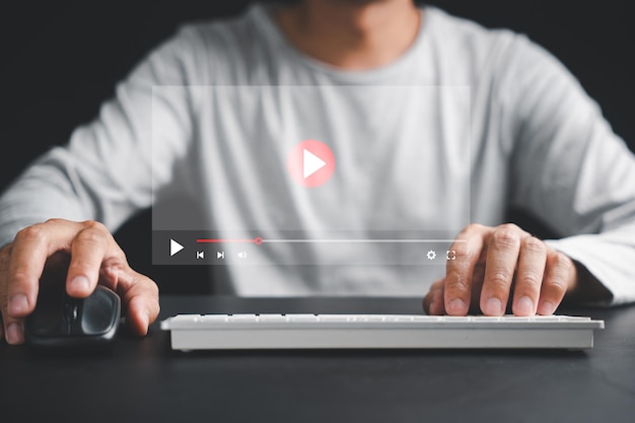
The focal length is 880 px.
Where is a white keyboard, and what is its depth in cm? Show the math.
Position in the image: (373, 330)
Edges: (160, 324), (602, 327)
Size in pixels = sqrt((602 - 160)^2 + (327 - 324)^2) = 442 px
Real size ≈ 28.8 cm
Distance = focal length * real size / size in pixels = 880 * 28.8 / 442 = 57.3 cm
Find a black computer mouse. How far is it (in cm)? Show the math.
Position in the image: (72, 318)
Edges: (24, 323), (120, 312)
Size in pixels = sqrt((120 - 24)^2 + (323 - 312)^2) = 97 px
Real size ≈ 6.4 cm
Distance = focal length * real size / size in pixels = 880 * 6.4 / 97 = 58.1 cm
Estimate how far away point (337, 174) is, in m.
0.844
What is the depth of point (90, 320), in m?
0.590
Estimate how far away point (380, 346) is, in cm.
57.5
